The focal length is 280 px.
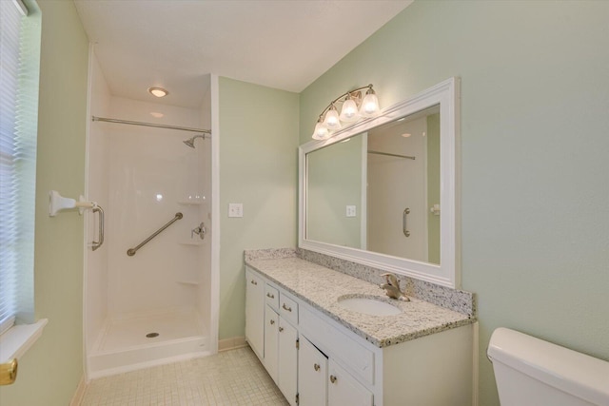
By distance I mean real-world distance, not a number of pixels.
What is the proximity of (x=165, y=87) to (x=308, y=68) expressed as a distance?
1.39 meters

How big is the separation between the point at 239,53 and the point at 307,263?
1.70 metres

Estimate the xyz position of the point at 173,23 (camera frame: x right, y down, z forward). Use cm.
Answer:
(-80, -109, 170)

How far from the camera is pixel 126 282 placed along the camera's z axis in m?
2.98

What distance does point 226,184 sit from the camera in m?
2.38

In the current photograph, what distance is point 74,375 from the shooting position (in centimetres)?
166

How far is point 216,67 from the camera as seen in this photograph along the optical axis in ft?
7.31

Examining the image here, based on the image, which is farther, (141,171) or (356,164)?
(141,171)

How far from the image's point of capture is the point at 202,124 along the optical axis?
3.12 m

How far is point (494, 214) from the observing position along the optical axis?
1.13 meters

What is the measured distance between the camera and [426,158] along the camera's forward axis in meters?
1.46

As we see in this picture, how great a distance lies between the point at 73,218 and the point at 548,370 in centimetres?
218

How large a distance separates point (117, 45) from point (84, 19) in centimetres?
26

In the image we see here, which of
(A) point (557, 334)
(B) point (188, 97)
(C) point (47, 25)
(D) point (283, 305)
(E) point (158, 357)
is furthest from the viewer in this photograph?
(B) point (188, 97)

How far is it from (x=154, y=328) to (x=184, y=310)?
45 centimetres

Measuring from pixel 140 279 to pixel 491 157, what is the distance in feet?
10.9

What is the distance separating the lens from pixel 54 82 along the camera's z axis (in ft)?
4.08

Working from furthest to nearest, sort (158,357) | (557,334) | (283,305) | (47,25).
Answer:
1. (158,357)
2. (283,305)
3. (47,25)
4. (557,334)

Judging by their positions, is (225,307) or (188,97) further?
(188,97)

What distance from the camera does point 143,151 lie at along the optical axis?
120 inches

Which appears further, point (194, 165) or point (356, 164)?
point (194, 165)

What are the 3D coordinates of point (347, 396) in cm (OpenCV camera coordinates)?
(18, 78, 113)

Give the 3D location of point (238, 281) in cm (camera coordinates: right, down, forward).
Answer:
(-57, 68, 241)
